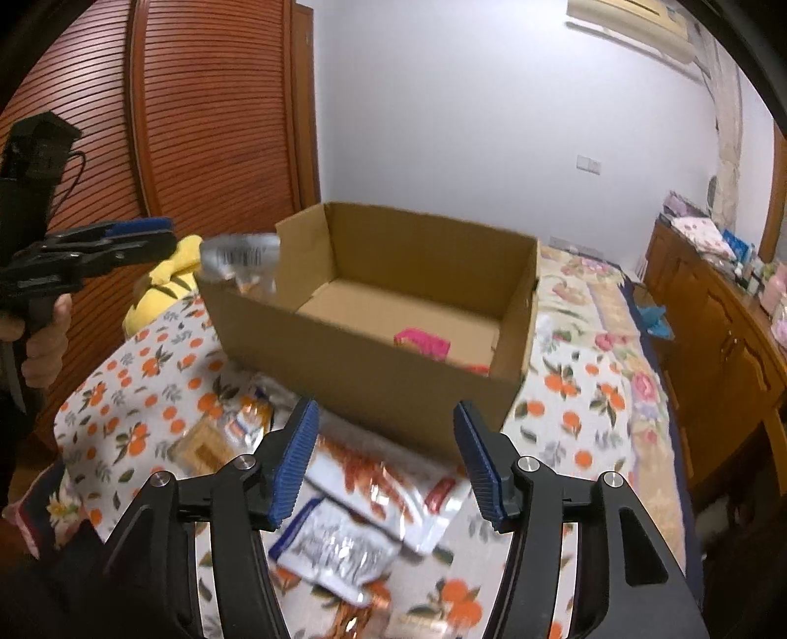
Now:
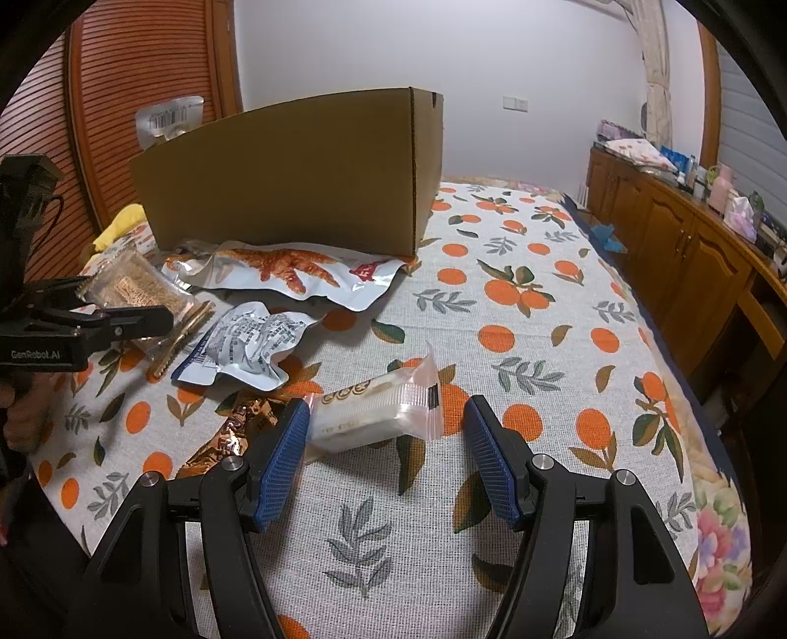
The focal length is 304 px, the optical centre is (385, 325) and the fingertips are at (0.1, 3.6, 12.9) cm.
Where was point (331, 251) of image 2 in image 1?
[406, 461]
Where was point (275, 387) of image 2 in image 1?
[363, 602]
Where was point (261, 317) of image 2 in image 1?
[350, 538]
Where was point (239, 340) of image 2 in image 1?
[334, 560]
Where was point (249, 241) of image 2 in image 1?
[328, 407]
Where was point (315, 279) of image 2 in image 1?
[395, 509]
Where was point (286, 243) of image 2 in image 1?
[366, 432]
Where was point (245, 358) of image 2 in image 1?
[339, 573]
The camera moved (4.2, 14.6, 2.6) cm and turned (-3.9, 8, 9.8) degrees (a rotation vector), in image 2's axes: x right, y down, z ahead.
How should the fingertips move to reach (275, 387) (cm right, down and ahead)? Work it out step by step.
Match in image 1: (363, 602)
Lens distortion: too large to triangulate
Depth by eye ≈ 12.0 cm
Right of the camera ≈ -4.6 cm
Down from the camera ≈ 2.6 cm
From the fingertips = (right, down, depth) − fingertips = (-4.6, 2.6, 12.0) − (0.1, 3.6, 12.9) = (-4.7, -1.0, -0.9) cm
Would the fingertips close on that exact spot? maybe
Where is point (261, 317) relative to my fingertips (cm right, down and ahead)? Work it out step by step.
Match in image 1: (350, 538)
Lens distortion: too large to triangulate
Depth by eye ≈ 15.5 cm
Right of the camera ≈ -6.7 cm
Down from the camera ≈ -0.4 cm
From the fingertips = (right, down, depth) − fingertips = (-6.7, -0.4, 15.5) − (0.1, 3.6, 12.9) = (-6.8, -4.0, 2.6) cm
Would the fingertips close on that exact spot? no
